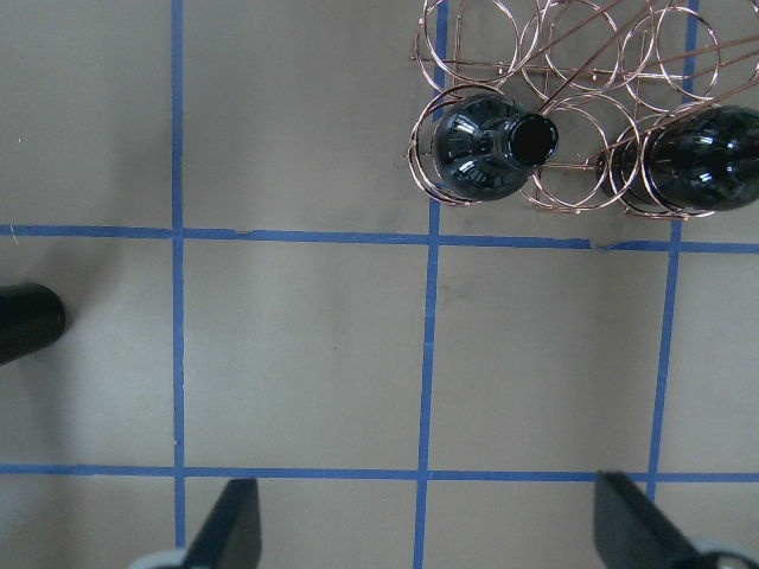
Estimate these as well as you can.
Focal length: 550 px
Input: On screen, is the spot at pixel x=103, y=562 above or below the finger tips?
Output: below
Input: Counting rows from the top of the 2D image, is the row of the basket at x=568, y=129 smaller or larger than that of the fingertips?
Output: smaller
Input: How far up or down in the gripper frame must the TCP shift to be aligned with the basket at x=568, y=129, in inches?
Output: up: 6.7 in
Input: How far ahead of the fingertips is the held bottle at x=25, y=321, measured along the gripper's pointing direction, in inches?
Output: 12.3 in
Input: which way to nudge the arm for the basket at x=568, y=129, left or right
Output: right
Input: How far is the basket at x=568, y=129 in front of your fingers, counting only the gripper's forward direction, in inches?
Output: 14.6 in
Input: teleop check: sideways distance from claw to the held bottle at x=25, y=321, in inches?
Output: left: 12.6 in
